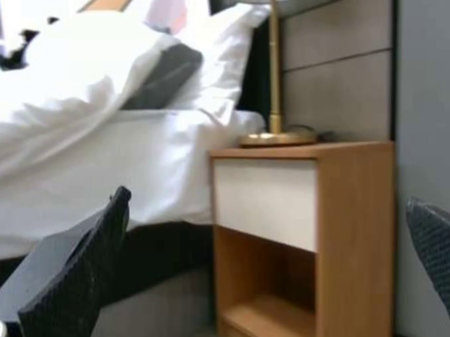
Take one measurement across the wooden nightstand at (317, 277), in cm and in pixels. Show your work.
Real span ≈ 48.5 cm
Edges: (215, 280), (392, 275)
Span in pixels = √((392 − 215)² + (280 − 275)²) = 177 px
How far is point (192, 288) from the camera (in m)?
0.956
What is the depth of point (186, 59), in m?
0.905
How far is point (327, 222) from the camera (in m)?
0.649
